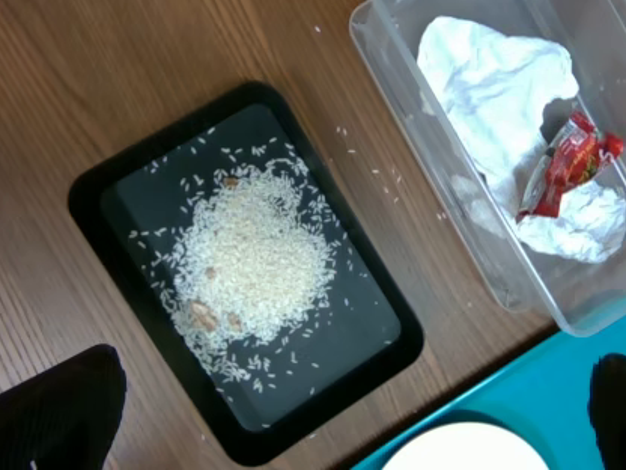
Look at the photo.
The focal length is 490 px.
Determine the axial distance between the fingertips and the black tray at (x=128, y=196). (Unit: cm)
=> 29.8 cm
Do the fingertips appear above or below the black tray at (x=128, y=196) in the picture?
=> below
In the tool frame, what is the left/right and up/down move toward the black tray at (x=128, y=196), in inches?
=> left: 7.7 in, down: 4.1 in
